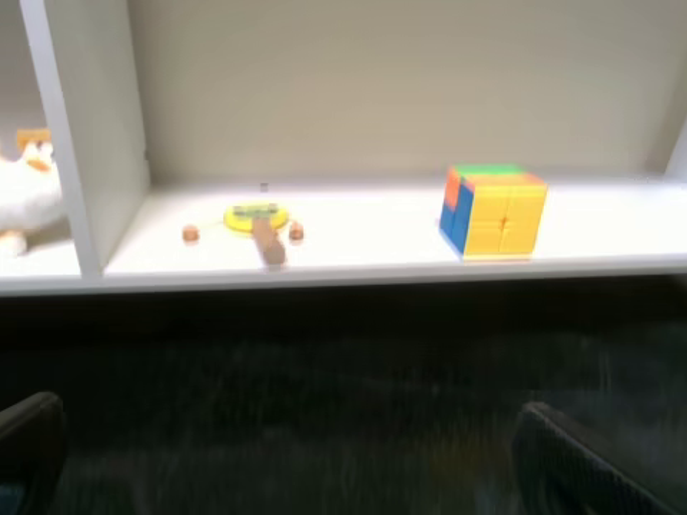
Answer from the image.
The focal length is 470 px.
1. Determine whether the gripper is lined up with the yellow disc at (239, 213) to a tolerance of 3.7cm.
No
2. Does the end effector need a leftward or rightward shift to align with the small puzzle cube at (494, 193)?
Right
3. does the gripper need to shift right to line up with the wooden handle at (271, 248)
No
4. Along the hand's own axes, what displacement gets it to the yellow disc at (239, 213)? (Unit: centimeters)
Left: 4.5cm, down: 6.6cm and forward: 27.5cm
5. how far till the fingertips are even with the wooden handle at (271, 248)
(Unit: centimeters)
21.2cm
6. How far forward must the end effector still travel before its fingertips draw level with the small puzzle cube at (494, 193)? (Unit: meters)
0.221m
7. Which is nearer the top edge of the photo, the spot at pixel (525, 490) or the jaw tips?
The jaw tips
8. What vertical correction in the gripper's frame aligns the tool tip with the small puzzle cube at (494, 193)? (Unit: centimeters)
Down: 2.8cm
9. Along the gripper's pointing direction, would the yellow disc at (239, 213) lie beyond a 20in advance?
No
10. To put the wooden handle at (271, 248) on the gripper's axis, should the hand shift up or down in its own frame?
Down
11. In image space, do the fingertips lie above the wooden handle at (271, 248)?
No
